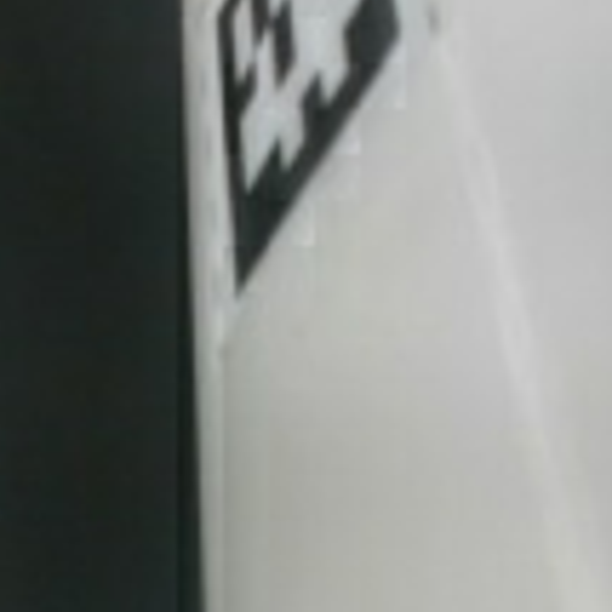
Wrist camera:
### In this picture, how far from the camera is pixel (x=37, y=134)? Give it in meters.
0.173

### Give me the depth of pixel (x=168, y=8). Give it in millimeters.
181

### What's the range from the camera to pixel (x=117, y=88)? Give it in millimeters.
179

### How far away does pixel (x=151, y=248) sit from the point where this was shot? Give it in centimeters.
18.5

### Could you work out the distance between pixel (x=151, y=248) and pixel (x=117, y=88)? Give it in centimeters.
2.0

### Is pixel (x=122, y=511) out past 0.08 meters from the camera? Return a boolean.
true

